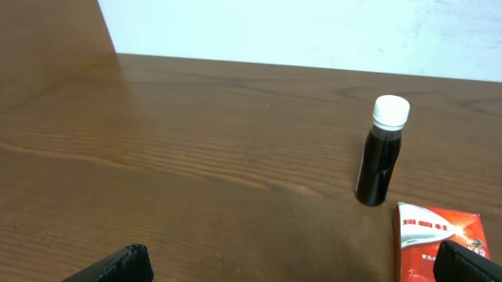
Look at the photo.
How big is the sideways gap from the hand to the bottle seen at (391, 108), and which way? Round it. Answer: 0.09 metres to the right
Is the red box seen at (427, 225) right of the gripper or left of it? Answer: right
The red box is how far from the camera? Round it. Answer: 0.26 metres
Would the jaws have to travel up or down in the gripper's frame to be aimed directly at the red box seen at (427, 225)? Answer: down
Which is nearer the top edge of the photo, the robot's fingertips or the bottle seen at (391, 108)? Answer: the bottle seen at (391, 108)
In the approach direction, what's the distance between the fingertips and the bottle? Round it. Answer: 0.17 metres
